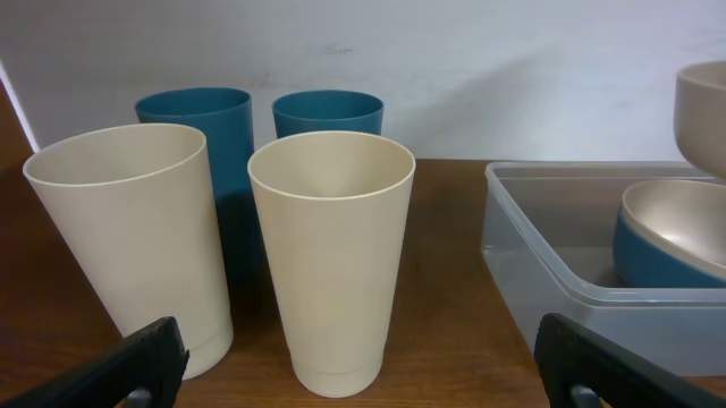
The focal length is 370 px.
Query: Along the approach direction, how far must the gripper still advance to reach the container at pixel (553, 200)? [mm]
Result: 279 mm
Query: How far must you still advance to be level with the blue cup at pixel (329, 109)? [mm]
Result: 266 mm
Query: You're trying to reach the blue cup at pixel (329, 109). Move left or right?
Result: left
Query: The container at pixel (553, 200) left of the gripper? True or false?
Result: false
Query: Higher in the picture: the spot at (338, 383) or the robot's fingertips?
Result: the robot's fingertips
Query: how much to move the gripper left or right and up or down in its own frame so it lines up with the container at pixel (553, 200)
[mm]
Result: right: 199 mm and down: 93 mm
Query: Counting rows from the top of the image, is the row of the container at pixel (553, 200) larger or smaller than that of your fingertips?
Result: smaller
